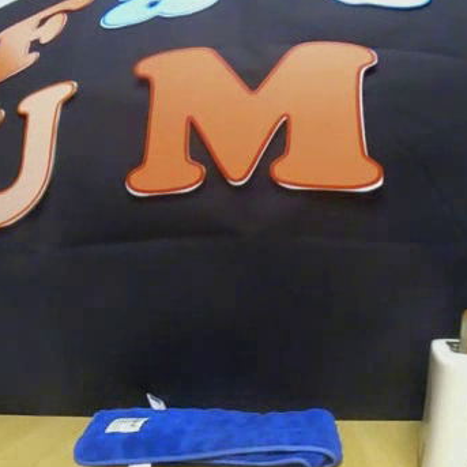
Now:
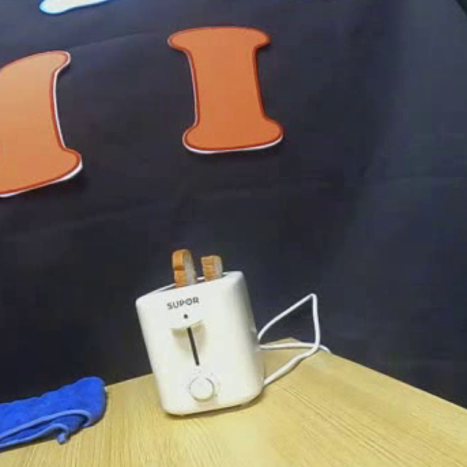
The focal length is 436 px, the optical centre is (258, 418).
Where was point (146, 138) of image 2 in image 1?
[448, 172]
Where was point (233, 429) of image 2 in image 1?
out of view
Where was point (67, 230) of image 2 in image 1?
[349, 246]
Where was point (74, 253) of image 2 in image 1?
[350, 273]
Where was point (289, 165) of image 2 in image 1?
out of view
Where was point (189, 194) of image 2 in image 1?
out of view
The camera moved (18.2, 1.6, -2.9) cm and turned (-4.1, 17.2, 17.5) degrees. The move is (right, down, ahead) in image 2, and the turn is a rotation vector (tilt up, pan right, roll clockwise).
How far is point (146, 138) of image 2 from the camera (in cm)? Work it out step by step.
In image 1: (448, 172)
Lens distortion: too large to triangulate
Depth ≈ 59.5 cm
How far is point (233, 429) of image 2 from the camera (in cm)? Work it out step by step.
In image 1: out of view, so can't triangulate
Depth ≈ 48.8 cm
